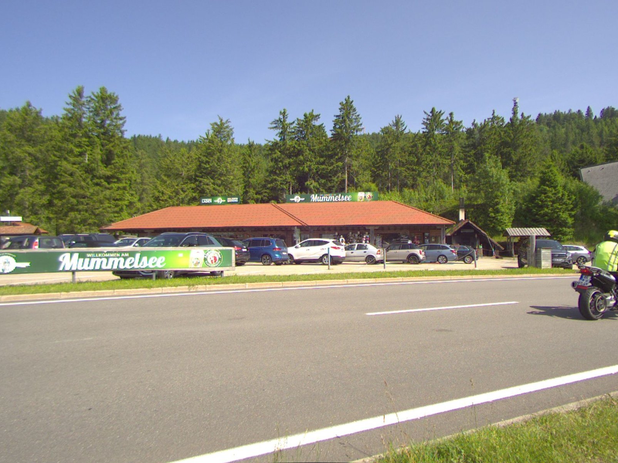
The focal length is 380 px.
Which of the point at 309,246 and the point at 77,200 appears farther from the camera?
the point at 77,200

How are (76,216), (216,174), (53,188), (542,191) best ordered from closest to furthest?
(542,191)
(76,216)
(53,188)
(216,174)

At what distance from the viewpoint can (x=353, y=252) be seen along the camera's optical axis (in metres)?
25.6

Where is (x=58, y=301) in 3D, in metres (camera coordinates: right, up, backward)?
(-4.92, -1.33, -7.57)

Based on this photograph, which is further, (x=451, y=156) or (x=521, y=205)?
(x=451, y=156)

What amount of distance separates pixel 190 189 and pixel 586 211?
58516 mm

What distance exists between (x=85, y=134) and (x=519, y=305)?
55869 millimetres

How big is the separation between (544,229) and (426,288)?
1475 inches

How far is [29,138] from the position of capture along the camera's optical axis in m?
52.1

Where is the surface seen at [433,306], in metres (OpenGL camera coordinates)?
(2.52, -1.46, -7.63)

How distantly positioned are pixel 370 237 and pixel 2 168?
4843 centimetres

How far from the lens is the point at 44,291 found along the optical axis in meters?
8.24

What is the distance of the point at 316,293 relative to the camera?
354 inches

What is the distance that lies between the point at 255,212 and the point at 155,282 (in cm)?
3473

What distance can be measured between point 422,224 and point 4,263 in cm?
3630

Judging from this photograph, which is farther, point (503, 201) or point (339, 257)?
point (503, 201)

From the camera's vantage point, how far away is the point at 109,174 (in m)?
52.4

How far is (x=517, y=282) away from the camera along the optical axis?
1172cm

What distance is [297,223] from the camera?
39339mm

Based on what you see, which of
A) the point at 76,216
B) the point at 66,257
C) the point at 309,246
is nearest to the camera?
the point at 66,257

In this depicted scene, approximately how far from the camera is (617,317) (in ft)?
23.0

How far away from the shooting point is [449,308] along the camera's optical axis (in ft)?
24.3

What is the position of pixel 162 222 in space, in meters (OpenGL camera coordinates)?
(-17.08, 1.03, -44.96)
